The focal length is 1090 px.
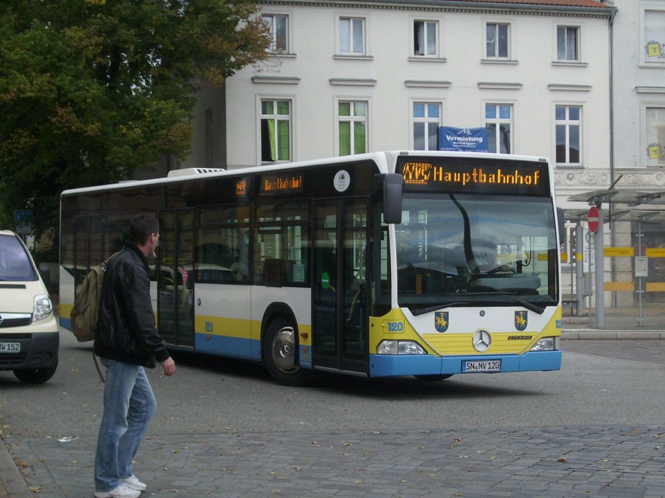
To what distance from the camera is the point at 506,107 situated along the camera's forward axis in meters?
39.9

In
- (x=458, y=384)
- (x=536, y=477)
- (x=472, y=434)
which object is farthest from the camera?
(x=458, y=384)

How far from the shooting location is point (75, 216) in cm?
1988

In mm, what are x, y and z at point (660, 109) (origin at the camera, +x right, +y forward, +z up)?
(12143, 40438, 5177)

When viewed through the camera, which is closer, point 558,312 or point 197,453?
point 197,453

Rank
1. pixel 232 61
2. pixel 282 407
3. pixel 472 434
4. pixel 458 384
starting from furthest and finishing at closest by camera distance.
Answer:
1. pixel 232 61
2. pixel 458 384
3. pixel 282 407
4. pixel 472 434

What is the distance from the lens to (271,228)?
14227mm

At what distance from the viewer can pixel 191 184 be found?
53.2 feet

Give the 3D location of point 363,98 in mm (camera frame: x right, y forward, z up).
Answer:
(1093, 38719, 5348)

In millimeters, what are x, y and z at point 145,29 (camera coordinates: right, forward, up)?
(-5586, 32594, 6554)

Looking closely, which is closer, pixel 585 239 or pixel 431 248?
pixel 431 248

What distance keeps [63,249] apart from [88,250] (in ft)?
4.32

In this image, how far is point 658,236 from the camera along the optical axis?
119 ft

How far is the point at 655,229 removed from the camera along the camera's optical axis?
122ft

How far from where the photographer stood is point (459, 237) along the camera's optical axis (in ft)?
40.9

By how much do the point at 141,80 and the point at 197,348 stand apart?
19.9 metres

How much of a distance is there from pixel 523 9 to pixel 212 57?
12.1 m

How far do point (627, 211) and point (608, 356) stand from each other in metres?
7.88

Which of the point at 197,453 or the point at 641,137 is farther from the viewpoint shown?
the point at 641,137

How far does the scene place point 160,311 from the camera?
664 inches

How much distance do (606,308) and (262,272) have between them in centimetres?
2132

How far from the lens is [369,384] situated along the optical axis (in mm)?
14336

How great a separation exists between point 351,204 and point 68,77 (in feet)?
67.2
